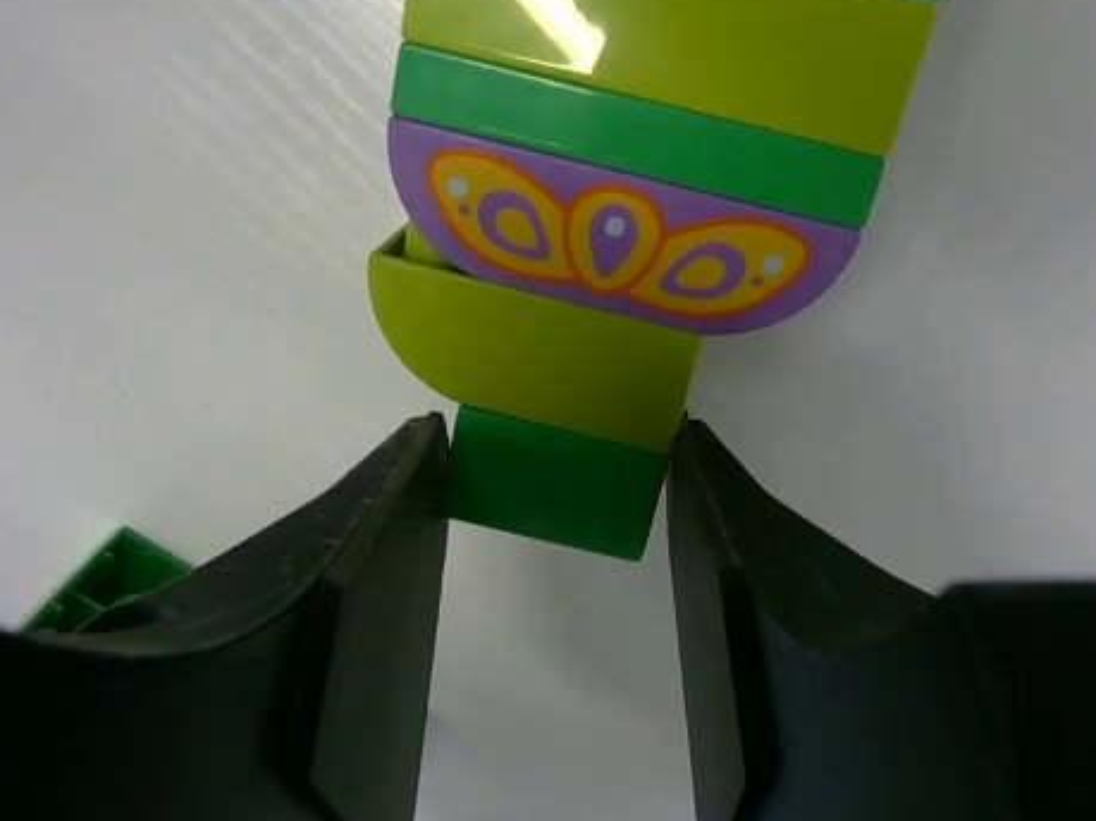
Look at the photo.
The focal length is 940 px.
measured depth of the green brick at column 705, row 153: 11.6 cm.
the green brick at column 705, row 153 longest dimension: 6.2 cm.
